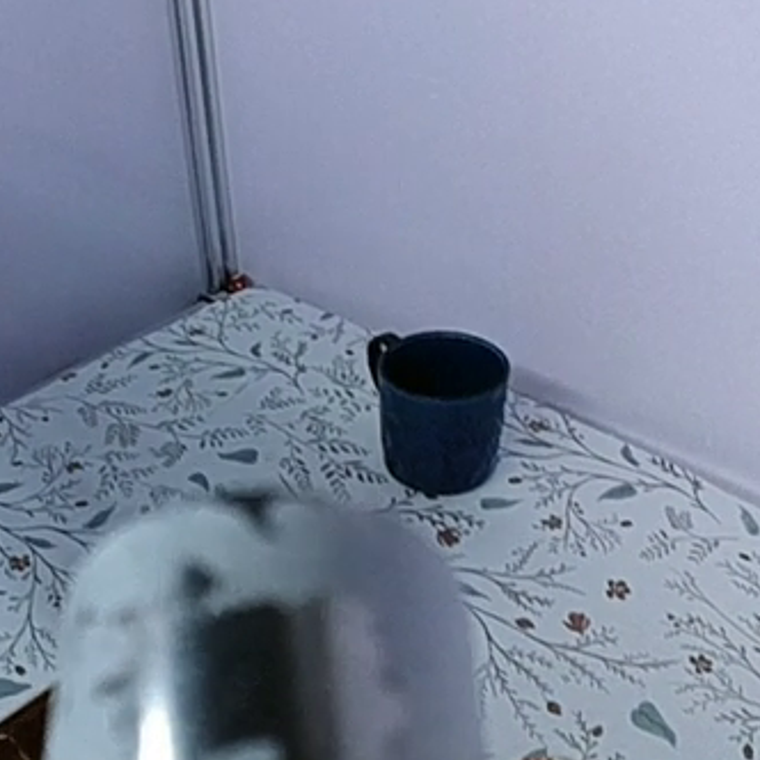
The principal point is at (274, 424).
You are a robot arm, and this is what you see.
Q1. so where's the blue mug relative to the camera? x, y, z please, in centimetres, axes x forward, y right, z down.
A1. (55.3, 12.4, -3.9)

